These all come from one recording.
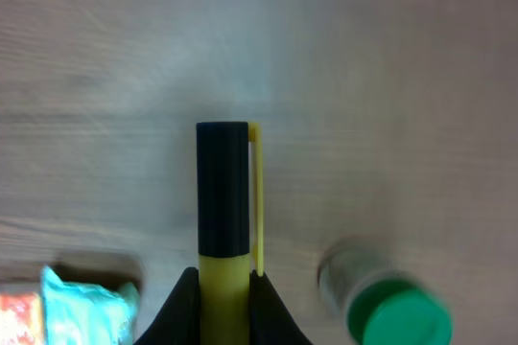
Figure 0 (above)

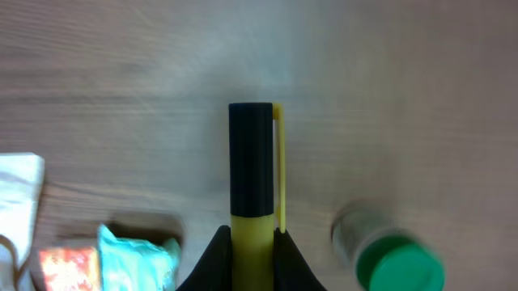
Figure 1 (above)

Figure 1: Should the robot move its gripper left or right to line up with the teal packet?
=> left
